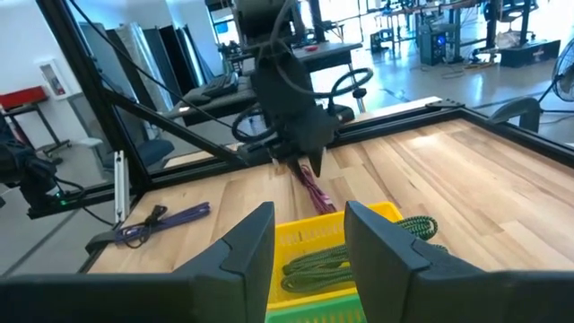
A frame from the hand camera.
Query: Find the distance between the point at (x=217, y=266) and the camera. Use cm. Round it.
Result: Roughly 6cm.
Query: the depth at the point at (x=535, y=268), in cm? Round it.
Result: Roughly 28cm.
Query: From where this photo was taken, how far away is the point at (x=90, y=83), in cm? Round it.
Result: Roughly 55cm.
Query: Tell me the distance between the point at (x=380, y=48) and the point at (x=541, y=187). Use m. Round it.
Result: Roughly 5.49m.
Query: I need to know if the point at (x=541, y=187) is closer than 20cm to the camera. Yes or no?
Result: No.
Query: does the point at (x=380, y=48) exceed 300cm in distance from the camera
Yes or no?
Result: Yes.
